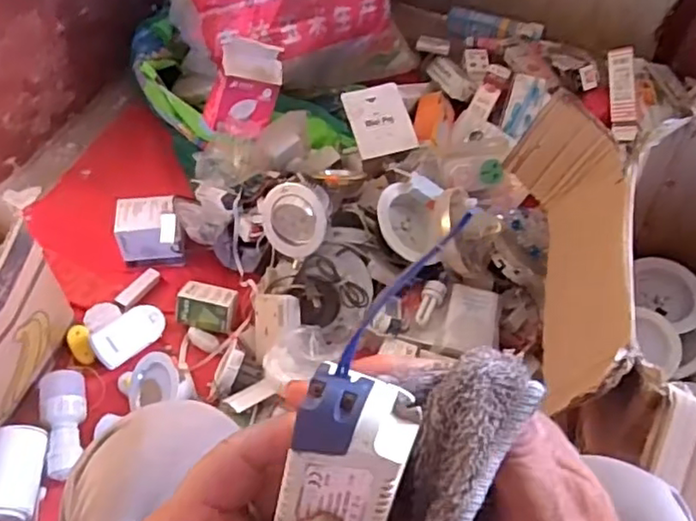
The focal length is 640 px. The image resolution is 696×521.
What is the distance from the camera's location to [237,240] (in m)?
1.046

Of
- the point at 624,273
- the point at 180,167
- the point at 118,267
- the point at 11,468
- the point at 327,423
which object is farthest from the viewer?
the point at 180,167

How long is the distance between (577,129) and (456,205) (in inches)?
8.09

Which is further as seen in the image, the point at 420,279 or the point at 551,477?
the point at 420,279

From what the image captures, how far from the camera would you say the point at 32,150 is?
1.176 metres

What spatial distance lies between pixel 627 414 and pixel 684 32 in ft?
3.660

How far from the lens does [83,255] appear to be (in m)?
1.087

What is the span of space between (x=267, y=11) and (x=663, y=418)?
895 mm

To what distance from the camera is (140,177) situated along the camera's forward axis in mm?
1230

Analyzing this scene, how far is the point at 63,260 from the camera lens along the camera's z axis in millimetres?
1063

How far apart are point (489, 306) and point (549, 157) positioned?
236mm

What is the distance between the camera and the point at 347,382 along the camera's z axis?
20.6 cm

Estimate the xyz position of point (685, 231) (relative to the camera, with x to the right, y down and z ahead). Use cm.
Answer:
(53.3, -4.5, 100.9)

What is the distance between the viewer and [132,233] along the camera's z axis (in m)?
1.023

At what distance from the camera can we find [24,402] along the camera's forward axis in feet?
2.932

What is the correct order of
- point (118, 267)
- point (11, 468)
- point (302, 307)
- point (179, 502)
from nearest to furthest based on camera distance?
point (179, 502), point (11, 468), point (302, 307), point (118, 267)

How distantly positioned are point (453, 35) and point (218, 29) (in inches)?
24.29

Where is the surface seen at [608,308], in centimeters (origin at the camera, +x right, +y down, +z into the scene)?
(29.8, 5.5, 73.2)

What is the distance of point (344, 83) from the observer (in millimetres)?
1301

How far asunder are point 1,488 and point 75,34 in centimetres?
83.4

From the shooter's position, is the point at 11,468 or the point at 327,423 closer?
the point at 327,423

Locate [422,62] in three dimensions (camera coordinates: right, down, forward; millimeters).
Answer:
(163, -433, 1401)

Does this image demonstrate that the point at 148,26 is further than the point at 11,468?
Yes
